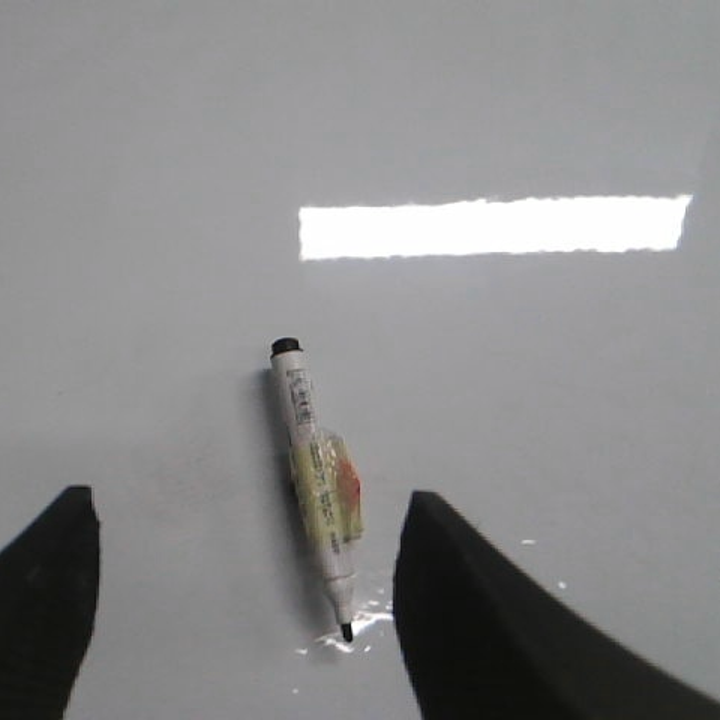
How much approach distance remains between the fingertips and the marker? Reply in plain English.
The approach-axis offset between the TCP and the marker is 18.2 cm.
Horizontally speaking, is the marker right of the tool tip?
Yes
